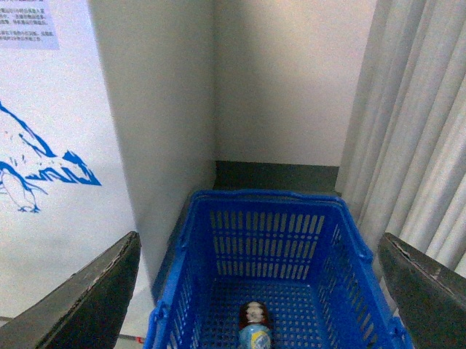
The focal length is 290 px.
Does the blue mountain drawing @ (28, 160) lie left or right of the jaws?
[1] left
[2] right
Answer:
[1] left
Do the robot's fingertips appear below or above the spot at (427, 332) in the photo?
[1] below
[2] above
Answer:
[2] above
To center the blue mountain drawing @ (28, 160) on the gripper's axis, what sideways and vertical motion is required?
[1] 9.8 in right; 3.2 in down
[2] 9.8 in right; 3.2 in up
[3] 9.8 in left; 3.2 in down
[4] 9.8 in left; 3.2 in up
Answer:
[3] 9.8 in left; 3.2 in down
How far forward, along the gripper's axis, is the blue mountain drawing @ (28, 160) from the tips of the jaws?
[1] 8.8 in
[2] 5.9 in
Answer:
[1] 8.8 in
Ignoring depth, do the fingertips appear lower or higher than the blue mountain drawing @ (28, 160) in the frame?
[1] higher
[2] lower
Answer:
[2] lower
